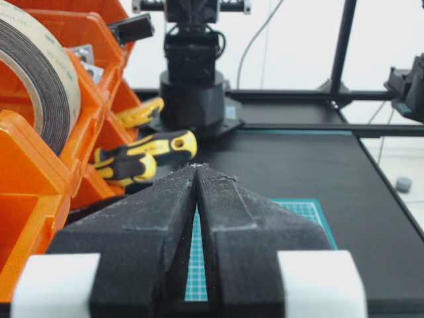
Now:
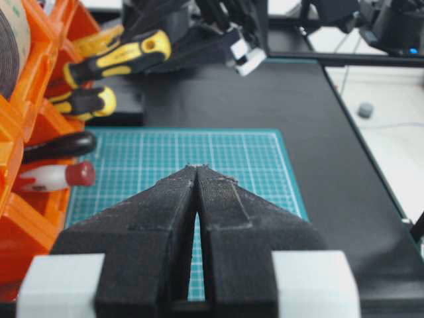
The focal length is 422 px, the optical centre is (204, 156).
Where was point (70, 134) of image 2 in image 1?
[111, 197]
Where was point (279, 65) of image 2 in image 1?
[314, 136]
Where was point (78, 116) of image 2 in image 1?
[119, 181]
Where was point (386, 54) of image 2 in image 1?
[421, 124]
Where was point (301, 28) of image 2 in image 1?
[332, 102]
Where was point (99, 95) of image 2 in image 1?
[141, 160]
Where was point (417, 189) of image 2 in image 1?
out of view
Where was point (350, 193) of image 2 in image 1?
[397, 264]
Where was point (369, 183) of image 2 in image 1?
[417, 253]
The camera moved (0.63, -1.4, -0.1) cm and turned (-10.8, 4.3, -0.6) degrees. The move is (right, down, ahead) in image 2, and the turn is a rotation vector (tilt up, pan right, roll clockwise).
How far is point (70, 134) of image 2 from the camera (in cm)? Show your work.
Match in image 1: (111, 197)
Lens distortion: small
With the camera's turn undone = (111, 197) rotated by (10.8, -4.3, 0.6) degrees = (77, 116)
Shift in y = 116 - 134 = -18 px
Pixels from centre = 116 - 156 = -40 px
Depth = (focal length * move down - pixels from centre * move ahead) / shift = (422 * (-1.4) - (-40) * (-0.1)) / (-18) = (-590.8 - 4) / (-18) = -594.8 / (-18) = 33.0 cm
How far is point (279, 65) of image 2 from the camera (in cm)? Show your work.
Match in image 1: (314, 136)
Lens distortion: small
With the camera's turn undone = (314, 136) rotated by (10.8, -4.3, 0.6) degrees = (284, 57)
Shift in y = 57 - 65 = -8 px, too small to triangulate
Depth by eye ~ 76.9 cm
